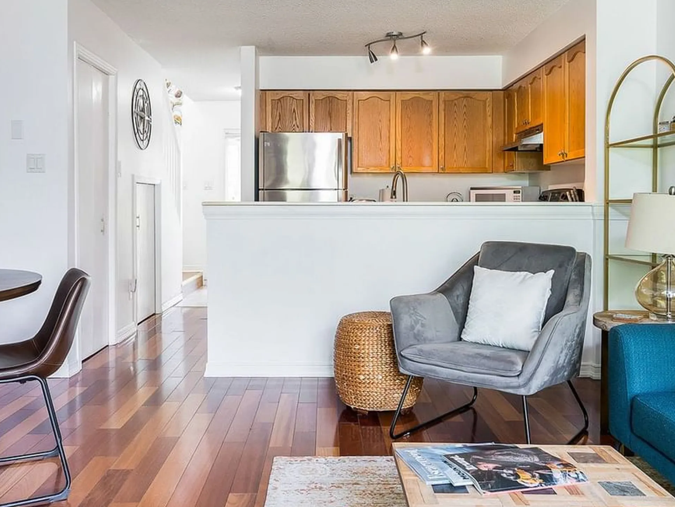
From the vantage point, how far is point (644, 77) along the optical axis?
3.91 metres

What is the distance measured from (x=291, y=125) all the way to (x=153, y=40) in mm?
1433

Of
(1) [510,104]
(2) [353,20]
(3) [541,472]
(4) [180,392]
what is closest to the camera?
(3) [541,472]

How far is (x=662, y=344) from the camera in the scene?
2.34 metres

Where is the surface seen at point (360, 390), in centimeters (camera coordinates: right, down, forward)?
(11, 69, 320)

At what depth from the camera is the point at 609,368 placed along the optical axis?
2.51 metres

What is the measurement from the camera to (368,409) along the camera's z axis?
322 cm

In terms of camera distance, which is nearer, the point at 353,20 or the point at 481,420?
the point at 481,420

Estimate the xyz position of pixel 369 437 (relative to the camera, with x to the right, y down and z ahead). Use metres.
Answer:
(0.14, 0.84, 2.93)

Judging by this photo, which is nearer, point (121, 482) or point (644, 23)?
point (121, 482)

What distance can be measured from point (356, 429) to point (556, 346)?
101cm

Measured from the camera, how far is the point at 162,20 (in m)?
4.59

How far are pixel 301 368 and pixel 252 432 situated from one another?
40.3 inches

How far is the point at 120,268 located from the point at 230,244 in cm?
154

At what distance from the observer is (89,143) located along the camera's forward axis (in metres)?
4.24

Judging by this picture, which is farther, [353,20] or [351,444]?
[353,20]

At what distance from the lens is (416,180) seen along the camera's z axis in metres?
6.16

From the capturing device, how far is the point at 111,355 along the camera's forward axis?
14.6ft

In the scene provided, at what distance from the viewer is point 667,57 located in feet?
12.5

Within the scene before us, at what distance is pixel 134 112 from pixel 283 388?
2.92 metres

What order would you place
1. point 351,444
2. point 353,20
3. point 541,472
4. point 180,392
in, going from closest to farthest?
point 541,472 < point 351,444 < point 180,392 < point 353,20

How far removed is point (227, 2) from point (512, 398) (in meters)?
3.13

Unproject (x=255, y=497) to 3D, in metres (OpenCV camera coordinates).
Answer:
(-0.30, 0.88, 2.30)
